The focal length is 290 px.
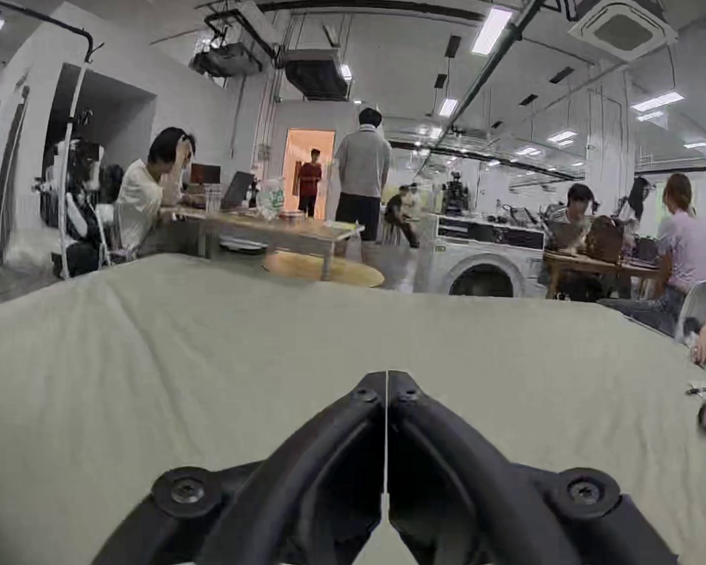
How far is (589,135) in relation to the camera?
4539 mm

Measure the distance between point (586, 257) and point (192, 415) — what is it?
1.852 meters

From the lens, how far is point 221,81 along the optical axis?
15.896 ft

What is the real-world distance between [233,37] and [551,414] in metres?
6.333

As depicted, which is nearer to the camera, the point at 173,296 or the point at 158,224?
the point at 173,296

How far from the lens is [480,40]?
270.3 cm

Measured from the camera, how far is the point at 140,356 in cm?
40.4

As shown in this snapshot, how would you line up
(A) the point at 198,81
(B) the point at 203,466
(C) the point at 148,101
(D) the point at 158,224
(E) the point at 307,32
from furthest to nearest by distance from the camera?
(E) the point at 307,32, (A) the point at 198,81, (C) the point at 148,101, (D) the point at 158,224, (B) the point at 203,466

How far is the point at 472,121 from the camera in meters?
6.823

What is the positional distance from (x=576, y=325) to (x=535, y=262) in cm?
59.5

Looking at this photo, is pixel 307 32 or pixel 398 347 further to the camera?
pixel 307 32

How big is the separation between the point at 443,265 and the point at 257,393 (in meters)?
1.114

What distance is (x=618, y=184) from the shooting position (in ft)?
13.781

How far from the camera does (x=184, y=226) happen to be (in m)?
1.396

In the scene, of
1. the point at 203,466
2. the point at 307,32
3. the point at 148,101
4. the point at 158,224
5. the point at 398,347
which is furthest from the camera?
the point at 307,32

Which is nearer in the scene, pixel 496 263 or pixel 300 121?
pixel 496 263

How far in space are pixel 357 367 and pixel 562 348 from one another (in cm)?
53.4

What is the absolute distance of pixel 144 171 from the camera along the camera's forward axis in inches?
45.78

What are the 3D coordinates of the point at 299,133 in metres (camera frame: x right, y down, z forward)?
(-1.298, -3.353, 5.842)

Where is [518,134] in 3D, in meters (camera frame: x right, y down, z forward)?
(4.939, -4.383, 6.770)

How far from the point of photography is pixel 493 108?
260.23 inches

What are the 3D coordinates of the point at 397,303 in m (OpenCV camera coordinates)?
(0.141, 0.066, 0.896)

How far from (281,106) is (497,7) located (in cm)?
505.7
